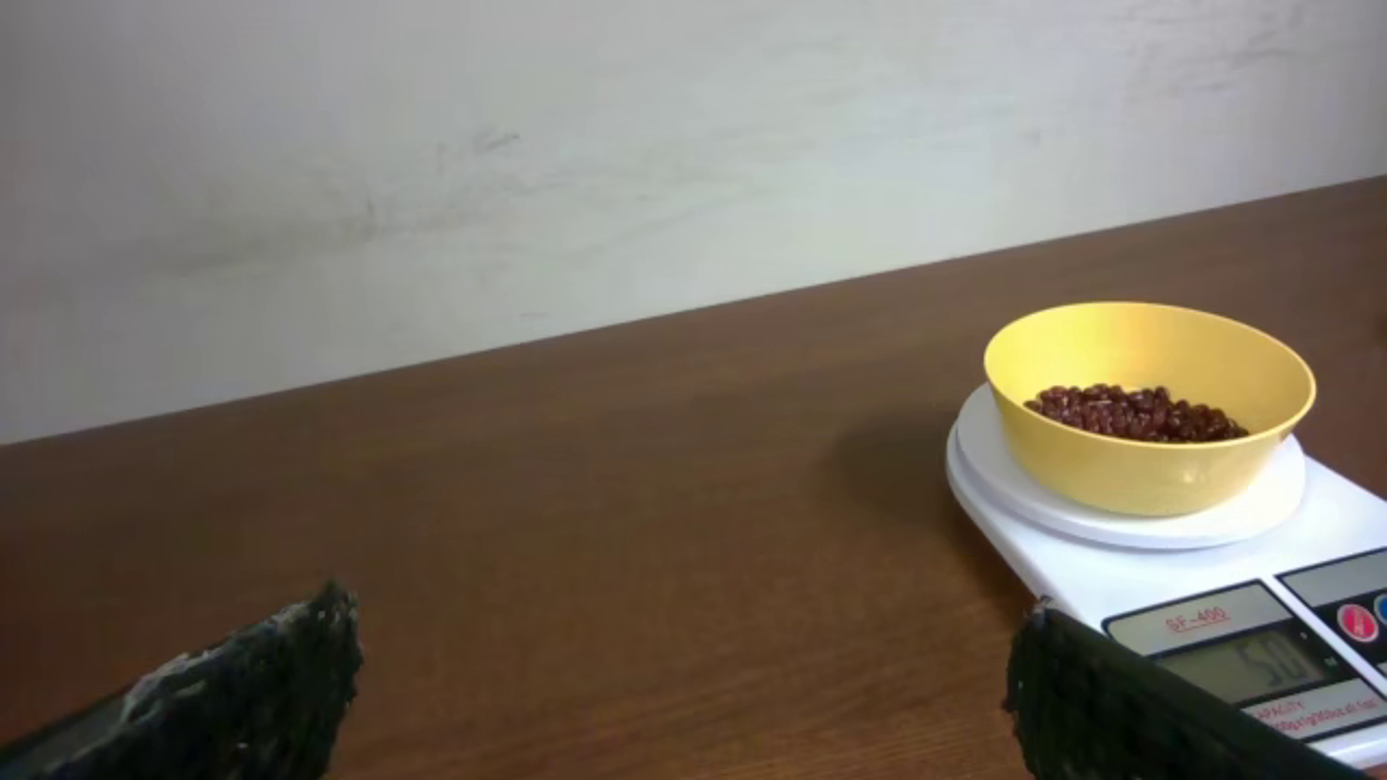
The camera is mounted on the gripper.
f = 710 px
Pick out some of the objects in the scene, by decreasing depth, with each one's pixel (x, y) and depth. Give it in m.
yellow bowl: [1229, 365]; 0.319 m
white digital kitchen scale: [1271, 601]; 0.264 m

